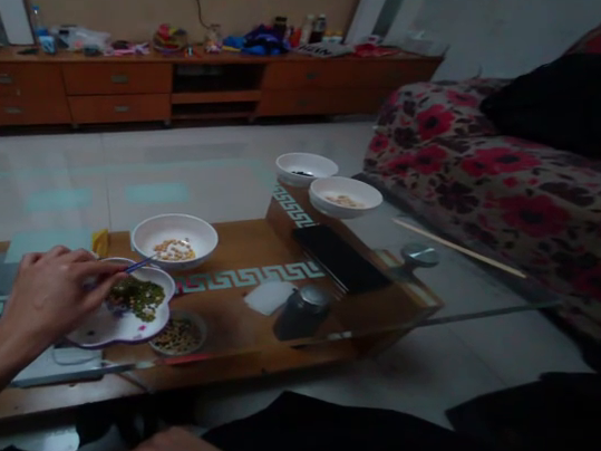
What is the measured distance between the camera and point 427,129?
50.13 inches

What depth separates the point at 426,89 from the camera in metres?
1.28

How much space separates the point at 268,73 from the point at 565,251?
1491 mm

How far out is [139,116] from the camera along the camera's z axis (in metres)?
1.64

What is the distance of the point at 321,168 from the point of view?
73.7 cm

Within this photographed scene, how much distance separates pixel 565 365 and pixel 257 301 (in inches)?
31.26

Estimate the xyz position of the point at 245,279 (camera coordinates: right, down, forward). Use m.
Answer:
(-0.078, 0.101, 0.500)

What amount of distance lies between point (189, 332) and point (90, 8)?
205.4cm

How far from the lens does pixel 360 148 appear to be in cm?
254.7

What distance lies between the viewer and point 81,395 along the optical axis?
0.57 meters

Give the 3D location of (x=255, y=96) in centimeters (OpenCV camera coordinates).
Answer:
(-23.4, -93.2, 184.9)

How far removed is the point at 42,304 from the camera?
27.3cm

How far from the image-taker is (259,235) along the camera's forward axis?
40.27 inches

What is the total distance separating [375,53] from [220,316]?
2.12 meters

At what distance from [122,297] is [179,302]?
0.38 metres

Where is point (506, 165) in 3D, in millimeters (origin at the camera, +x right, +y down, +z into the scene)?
(511, -217, 1123)

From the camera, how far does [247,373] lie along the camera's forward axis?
0.71 meters
